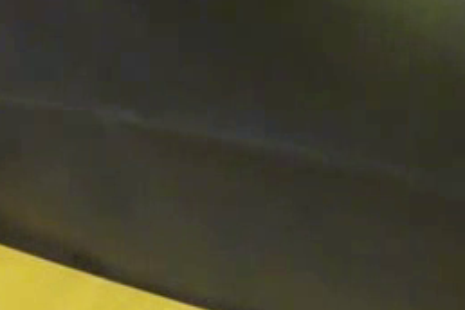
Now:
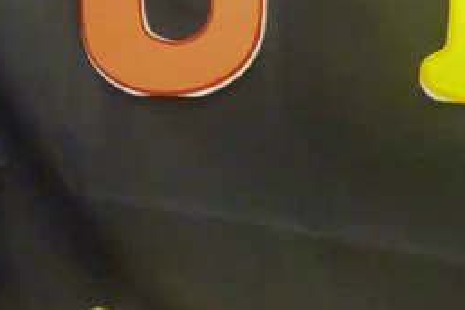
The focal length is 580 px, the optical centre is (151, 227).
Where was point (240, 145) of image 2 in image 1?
[48, 17]
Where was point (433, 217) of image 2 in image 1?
[298, 105]
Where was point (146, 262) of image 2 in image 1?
out of view
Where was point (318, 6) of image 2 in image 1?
out of view
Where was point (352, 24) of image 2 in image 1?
out of view
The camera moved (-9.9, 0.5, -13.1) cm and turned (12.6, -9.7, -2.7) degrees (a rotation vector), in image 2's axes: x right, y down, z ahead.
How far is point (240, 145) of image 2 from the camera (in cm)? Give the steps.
In image 1: (48, 17)
Lens distortion: too large to triangulate
Depth by eye ≈ 63.5 cm
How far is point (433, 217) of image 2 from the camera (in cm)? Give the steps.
In image 1: (298, 105)
Lens distortion: too large to triangulate
Depth by eye ≈ 51.2 cm
